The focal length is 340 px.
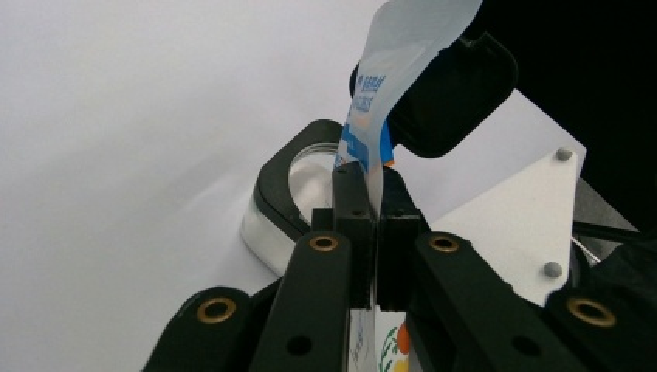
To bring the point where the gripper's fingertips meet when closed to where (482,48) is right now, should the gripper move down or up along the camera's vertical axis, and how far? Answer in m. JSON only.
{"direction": "up", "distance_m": 0.068}

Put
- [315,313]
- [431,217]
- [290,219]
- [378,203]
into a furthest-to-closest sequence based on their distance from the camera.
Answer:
[431,217] > [290,219] > [378,203] > [315,313]

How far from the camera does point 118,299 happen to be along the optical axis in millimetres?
196

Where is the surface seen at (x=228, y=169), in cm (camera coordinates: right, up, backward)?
(-7.6, 1.3, -25.7)

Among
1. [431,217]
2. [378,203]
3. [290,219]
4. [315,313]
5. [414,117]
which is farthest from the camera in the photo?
[431,217]

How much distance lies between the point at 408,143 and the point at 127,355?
0.658ft

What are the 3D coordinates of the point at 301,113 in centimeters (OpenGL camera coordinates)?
(-2.5, 6.6, -30.6)

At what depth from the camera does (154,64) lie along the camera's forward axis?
277 mm

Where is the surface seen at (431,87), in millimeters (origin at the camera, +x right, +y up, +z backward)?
(55, 53, -180)

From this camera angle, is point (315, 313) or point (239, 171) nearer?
point (315, 313)

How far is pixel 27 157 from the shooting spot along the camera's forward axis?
21.4 cm

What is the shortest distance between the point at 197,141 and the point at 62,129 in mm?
87

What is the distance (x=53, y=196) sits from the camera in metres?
0.209

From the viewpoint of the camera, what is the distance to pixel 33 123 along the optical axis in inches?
8.82

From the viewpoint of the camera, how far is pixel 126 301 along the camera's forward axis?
7.74 inches

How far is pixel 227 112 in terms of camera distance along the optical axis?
0.280 meters

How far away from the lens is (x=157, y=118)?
0.256 m

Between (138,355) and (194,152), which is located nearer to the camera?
(138,355)

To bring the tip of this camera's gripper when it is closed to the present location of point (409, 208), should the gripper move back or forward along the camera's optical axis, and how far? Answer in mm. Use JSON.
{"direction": "back", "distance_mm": 26}

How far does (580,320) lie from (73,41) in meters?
0.346

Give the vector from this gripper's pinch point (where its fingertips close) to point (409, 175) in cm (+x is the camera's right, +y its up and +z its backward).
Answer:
(6.6, 1.2, -20.5)

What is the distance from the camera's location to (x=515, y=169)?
376 mm

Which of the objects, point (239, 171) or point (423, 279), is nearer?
point (423, 279)

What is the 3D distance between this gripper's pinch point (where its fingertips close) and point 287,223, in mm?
66

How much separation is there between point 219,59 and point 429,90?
8.06 inches

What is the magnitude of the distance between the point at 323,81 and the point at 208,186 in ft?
0.525
